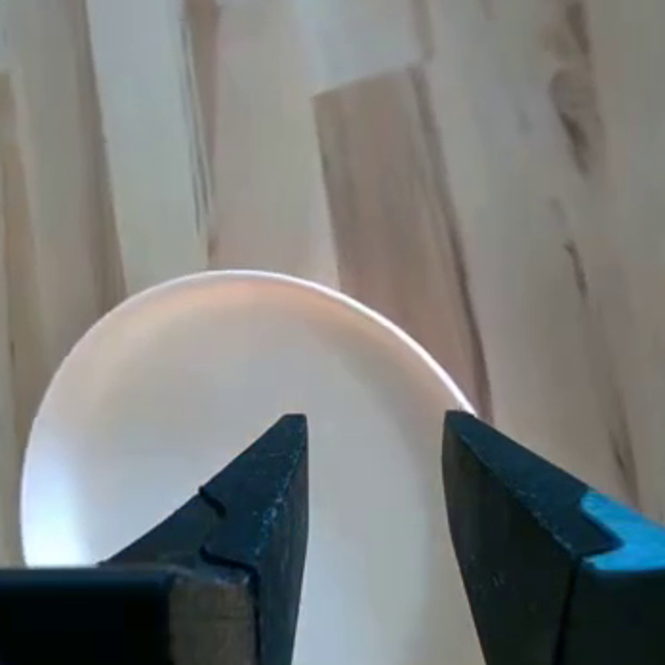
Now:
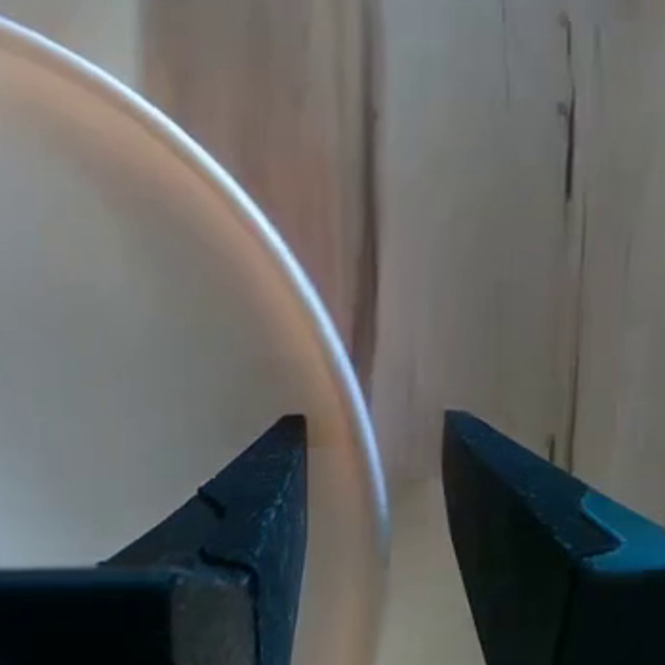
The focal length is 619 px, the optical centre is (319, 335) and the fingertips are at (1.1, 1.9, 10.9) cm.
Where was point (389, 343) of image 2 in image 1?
[501, 404]
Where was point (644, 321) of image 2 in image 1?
[652, 353]
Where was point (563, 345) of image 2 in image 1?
[605, 385]
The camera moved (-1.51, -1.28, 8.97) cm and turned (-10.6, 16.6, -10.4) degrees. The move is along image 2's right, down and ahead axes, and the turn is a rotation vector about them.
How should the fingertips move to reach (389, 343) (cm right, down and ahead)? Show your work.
Same point in image 1: (501, 404)
Lens distortion: small
With the camera's turn undone = (501, 404) rotated by (10.6, -16.6, 10.4) degrees = (312, 303)
Parallax in x = 312 - 389 = -77 px
Pixels from centre = 312 - 319 = -7 px
Depth = (focal length × move right - pixels from centre × move ahead) / parallax = (619 × (-1.51) - (-7) × 8.97) / (-77) = (-934.69 - (-62.79)) / (-77) = -871.9 / (-77) = 11.3 cm
Right of the camera = (x - centre x) × depth / focal length = (389 - 319) × 11.3 / 619 = 1.3 cm
Down from the camera = (y - centre y) × depth / focal length = (343 - 335) × 11.3 / 619 = 0.1 cm
From the fingertips = (right, down, depth) - fingertips = (1.3, 0.1, 11.3) - (1.1, 1.9, 10.9) = (0.2, -1.8, 0.4) cm
If I closed now, would that point be between the fingertips? maybe
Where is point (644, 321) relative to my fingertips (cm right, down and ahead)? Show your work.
Same point in image 1: (652, 353)
Lens distortion: small
With the camera's turn undone = (652, 353) rotated by (10.6, -16.6, 10.4) degrees = (450, 281)
Parallax in x = 450 - 644 = -194 px
Pixels from centre = 450 - 319 = 131 px
Depth = (focal length × move right - pixels from centre × move ahead) / parallax = (619 × (-1.51) - 131 × 8.97) / (-194) = (-934.69 - 1175.07) / (-194) = -2109.76 / (-194) = 10.9 cm
Right of the camera = (x - centre x) × depth / focal length = (644 - 319) × 10.9 / 619 = 5.7 cm
Down from the camera = (y - centre y) × depth / focal length = (321 - 335) × 10.9 / 619 = -0.2 cm
From the fingertips = (right, down, depth) - fingertips = (5.7, -0.2, 10.9) - (1.1, 1.9, 10.9) = (4.6, -2.1, 0.0) cm
If I closed now, would that point be between the fingertips? no
